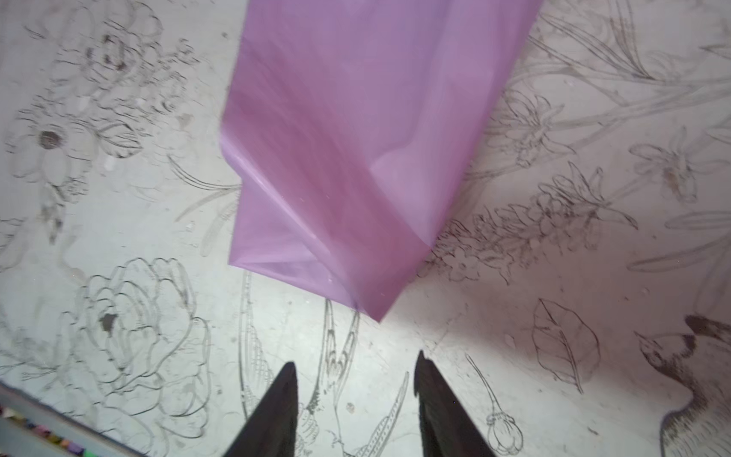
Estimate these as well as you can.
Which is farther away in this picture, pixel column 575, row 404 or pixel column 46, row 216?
pixel column 46, row 216
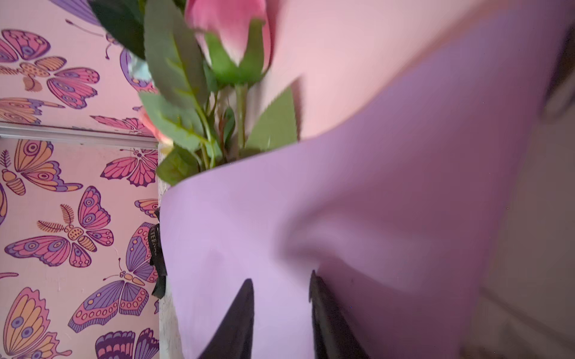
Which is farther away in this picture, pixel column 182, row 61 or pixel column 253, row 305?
pixel column 182, row 61
